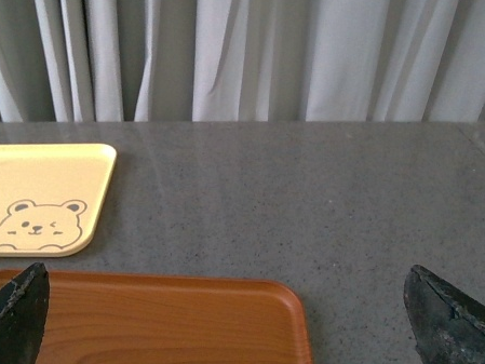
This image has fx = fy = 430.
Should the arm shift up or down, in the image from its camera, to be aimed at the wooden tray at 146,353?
Down

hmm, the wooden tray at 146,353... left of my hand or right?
Left

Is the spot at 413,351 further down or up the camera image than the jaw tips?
Down

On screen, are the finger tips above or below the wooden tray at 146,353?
Above

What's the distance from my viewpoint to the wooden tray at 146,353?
13.8 inches

